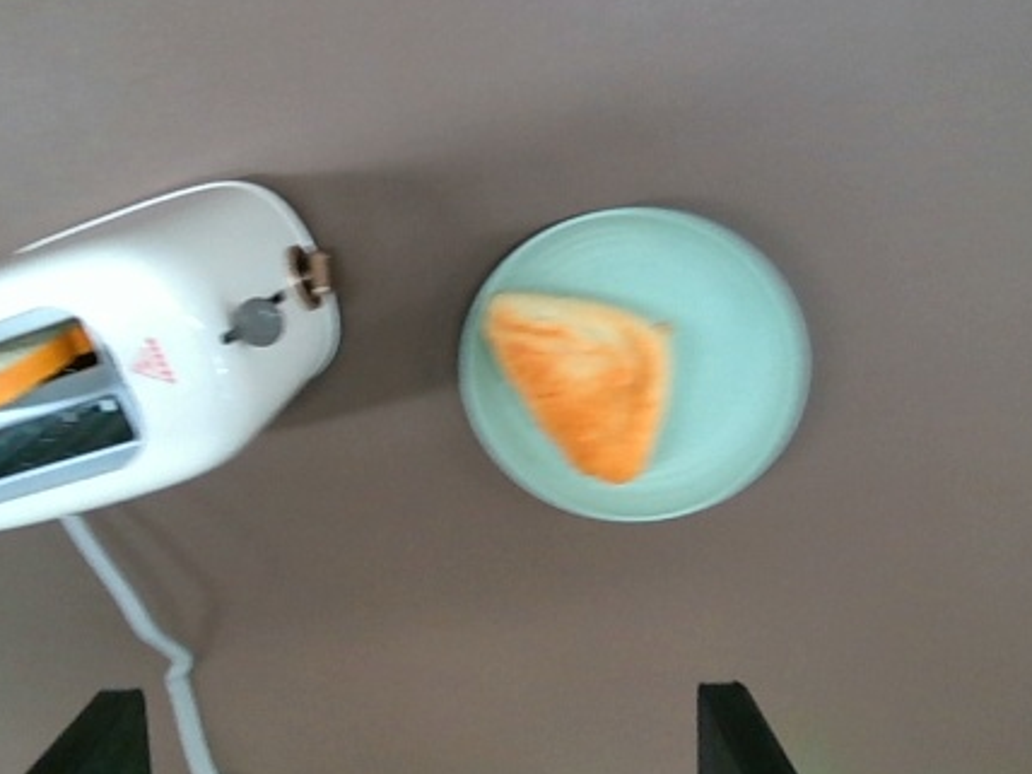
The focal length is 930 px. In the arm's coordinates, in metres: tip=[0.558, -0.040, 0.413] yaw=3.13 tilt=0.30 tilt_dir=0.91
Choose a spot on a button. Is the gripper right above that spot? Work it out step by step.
Button: pixel (312, 276)
Where the gripper would land: (604, 193)
Gap right in the image ~ -0.164 m
Gap up in the image ~ -0.041 m
Image right, in the arm's axes = (cos(yaw), sin(yaw)) = (cos(3.13), sin(3.13)) = (-1.000, 0.012)
Image up, in the arm's axes = (-sin(yaw), cos(yaw)) = (-0.012, -1.000)
Move = gap right * image right + gap up * image up = -0.164 * (-1.000, 0.012) + (-0.041) * (-0.012, -1.000) = (0.164, 0.039) m
Target = tip + move = (0.558, -0.040) + (0.164, 0.039) = (0.722, -0.001) m
Length of the move = sqrt(0.164**2 + 0.039**2) = 0.169 m
Lined up (within 0.02 m)? 0.169 >= 0.02, so no
